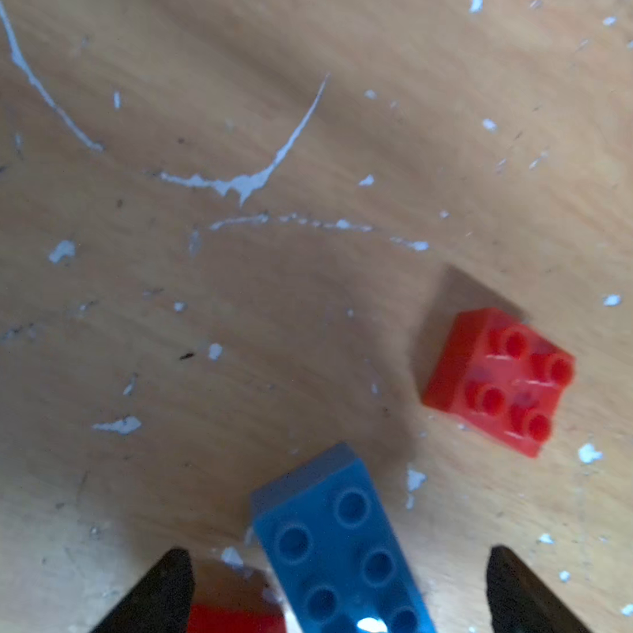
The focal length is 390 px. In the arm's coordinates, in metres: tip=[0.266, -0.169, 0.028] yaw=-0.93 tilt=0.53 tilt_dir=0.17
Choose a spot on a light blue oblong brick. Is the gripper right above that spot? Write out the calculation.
Light blue oblong brick: pixel (347, 572)
Going straight down, the gripper lands at: (328, 563)
Error right in the image ~ 0.004 m
Error up in the image ~ -0.003 m
Image right, in the arm's axes = (cos(yaw), sin(yaw)) = (cos(-0.93), sin(-0.93)) = (0.598, -0.802)
Image up, in the arm's axes = (-sin(yaw), cos(yaw)) = (0.802, 0.598)
Move = error right * image right + error up * image up = 0.004 * (0.598, -0.802) + (-0.003) * (0.802, 0.598) = (0.000, -0.005) m
New position = tip + move = (0.266, -0.169) + (0.000, -0.005) = (0.266, -0.174) m
Distance to move = sqrt(0.000**2 + (-0.005)**2) = 0.005 m
Lined up (within 0.02 m)? 0.005 < 0.02, so yes
